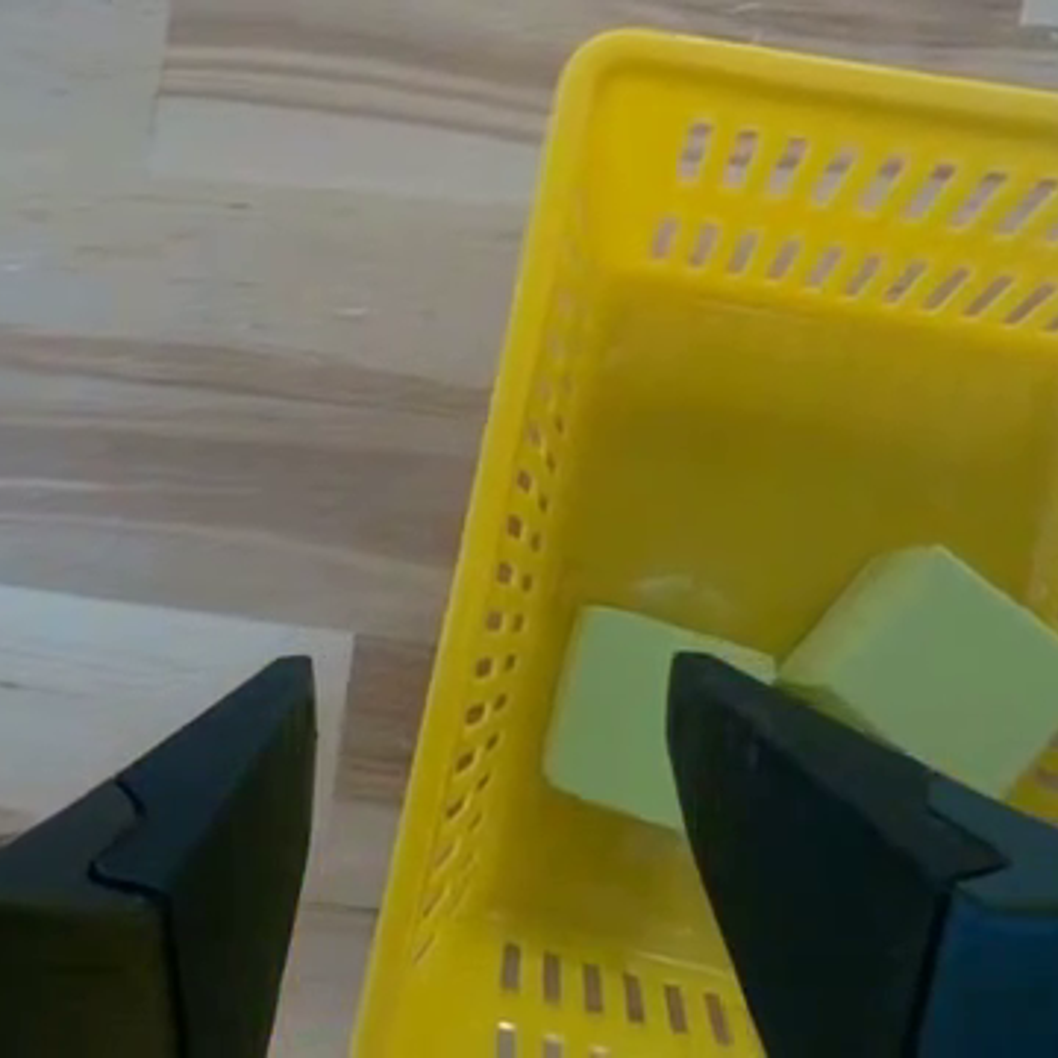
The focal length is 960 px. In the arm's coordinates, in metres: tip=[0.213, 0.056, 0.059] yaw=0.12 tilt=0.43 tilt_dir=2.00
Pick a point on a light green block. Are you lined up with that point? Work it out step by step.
Light green block: pixel (606, 747)
Going straight down, the gripper lands at: (519, 659)
Gap right in the image ≈ 0.014 m
Gap up in the image ≈ -0.013 m
Image right, in the arm's axes = (cos(yaw), sin(yaw)) = (cos(0.12), sin(0.12)) = (0.993, 0.120)
Image up, in the arm's axes = (-sin(yaw), cos(yaw)) = (-0.120, 0.993)
Move = gap right · image right + gap up · image up = 0.014 · (0.993, 0.120) + (-0.013) · (-0.120, 0.993) = (0.015, -0.011) m
New position = tip + move = (0.213, 0.056) + (0.015, -0.011) = (0.228, 0.045) m
Distance to move = √(0.015² + (-0.011)²) = 0.019 m
Lined up (within 0.02 m)? 0.019 < 0.02, so yes
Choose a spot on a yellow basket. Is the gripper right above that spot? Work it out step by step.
Yellow basket: pixel (918, 312)
Going straight down, the gripper lands at: (519, 659)
Gap right in the image ≈ 0.072 m
Gap up in the image ≈ 0.063 m
Image right, in the arm's axes = (cos(yaw), sin(yaw)) = (cos(0.12), sin(0.12)) = (0.993, 0.120)
Image up, in the arm's axes = (-sin(yaw), cos(yaw)) = (-0.120, 0.993)
Move = gap right · image right + gap up · image up = 0.072 · (0.993, 0.120) + 0.063 · (-0.120, 0.993) = (0.064, 0.071) m
New position = tip + move = (0.213, 0.056) + (0.064, 0.071) = (0.277, 0.127) m
Distance to move = √(0.064² + 0.071²) = 0.096 m
Lined up (within 0.02 m)? 0.096 ≥ 0.02, so no
